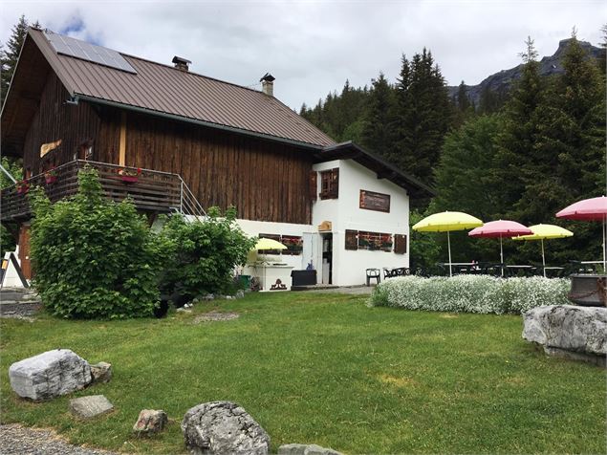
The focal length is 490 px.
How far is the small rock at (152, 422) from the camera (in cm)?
439.1
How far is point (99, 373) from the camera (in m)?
6.070
